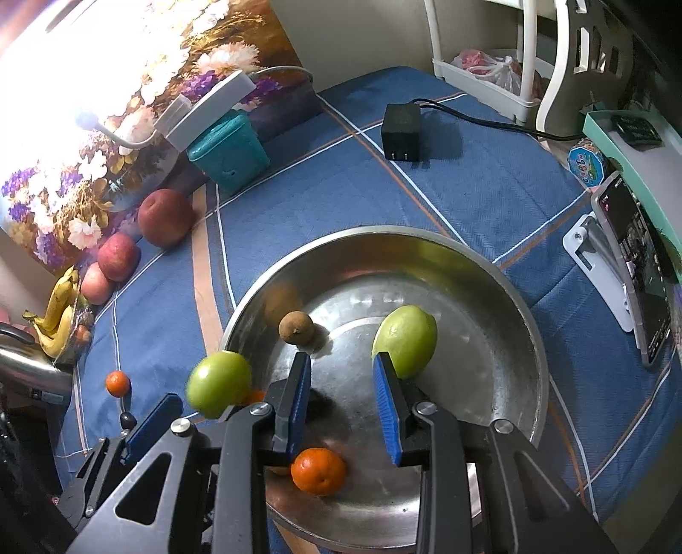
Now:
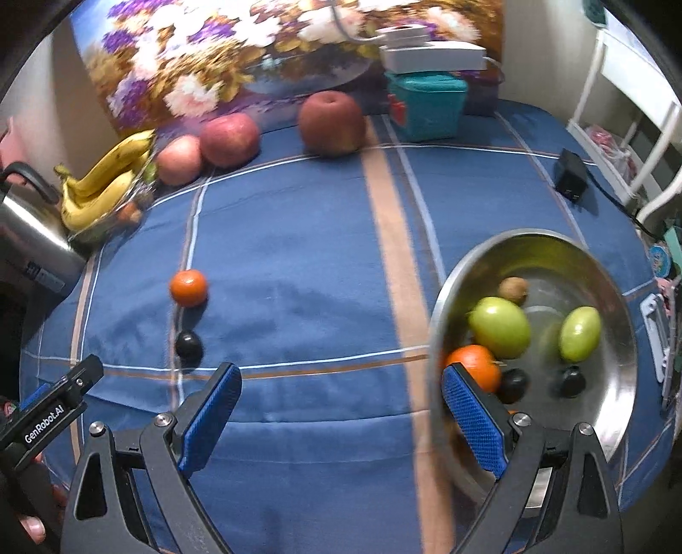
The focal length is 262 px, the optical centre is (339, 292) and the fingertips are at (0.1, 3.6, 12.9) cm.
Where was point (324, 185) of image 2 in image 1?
[171, 275]
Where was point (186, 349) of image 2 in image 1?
[126, 425]
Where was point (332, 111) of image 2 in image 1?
[152, 214]
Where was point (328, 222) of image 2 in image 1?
[173, 308]
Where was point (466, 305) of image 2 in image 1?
[247, 356]
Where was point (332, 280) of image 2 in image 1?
[178, 355]
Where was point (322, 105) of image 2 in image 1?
[145, 212]
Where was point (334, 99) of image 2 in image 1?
[154, 200]
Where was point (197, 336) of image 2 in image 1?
[131, 414]
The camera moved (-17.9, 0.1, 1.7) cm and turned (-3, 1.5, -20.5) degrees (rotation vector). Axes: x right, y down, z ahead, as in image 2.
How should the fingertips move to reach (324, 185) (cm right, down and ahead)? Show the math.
Match in image 1: (171, 275)
Lens distortion: too large to triangulate
Estimated depth ~ 25.0 cm
Right of the camera ~ -1.5 cm
Down from the camera ~ -10.9 cm
Offset = (right, down, depth) - fingertips = (-1.5, -10.9, 25.0) - (0.1, 3.6, 12.9) = (-1.6, -14.5, 12.1) cm
Between the fingers? no
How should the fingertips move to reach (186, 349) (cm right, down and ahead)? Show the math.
Match in image 1: (126, 425)
Lens distortion: too large to triangulate
Estimated depth ~ 18.9 cm
Right of the camera ~ -12.8 cm
Down from the camera ~ 4.8 cm
Offset = (right, down, depth) - fingertips = (-12.8, 4.8, 18.9) - (0.1, 3.6, 12.9) = (-12.9, 1.2, 6.0) cm
Between the fingers? no
